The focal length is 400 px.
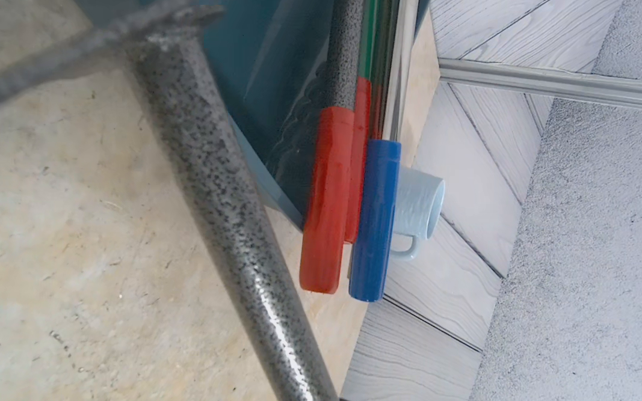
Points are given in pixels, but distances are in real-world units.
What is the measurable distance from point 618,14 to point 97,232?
678mm

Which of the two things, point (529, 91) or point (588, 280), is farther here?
point (529, 91)

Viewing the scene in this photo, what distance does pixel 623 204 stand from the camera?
2.141 ft

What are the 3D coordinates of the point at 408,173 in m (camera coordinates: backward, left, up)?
(-0.589, -0.128, 0.034)

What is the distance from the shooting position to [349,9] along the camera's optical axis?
0.260 metres

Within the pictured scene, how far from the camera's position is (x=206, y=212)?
0.394 feet

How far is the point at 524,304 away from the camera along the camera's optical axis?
2.187ft

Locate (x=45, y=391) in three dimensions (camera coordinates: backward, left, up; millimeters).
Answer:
(-206, 144, -94)

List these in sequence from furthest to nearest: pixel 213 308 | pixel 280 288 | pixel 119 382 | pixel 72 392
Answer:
pixel 213 308, pixel 119 382, pixel 72 392, pixel 280 288

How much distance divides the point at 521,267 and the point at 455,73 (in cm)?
34.4

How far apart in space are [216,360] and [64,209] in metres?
0.198

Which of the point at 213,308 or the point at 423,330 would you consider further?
the point at 423,330

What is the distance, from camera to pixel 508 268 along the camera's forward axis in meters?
0.687

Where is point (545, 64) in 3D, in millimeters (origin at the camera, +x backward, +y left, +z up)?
(-699, -382, 214)

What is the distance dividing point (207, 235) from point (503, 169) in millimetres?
702

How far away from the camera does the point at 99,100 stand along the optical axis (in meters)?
0.199

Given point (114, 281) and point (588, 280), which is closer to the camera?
point (114, 281)

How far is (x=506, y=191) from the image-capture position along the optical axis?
0.716m

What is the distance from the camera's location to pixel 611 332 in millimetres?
616

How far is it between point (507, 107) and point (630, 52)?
18.5 cm

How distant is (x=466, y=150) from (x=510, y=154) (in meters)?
0.074

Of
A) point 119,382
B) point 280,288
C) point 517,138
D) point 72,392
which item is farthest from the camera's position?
point 517,138

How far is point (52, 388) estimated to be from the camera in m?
0.209
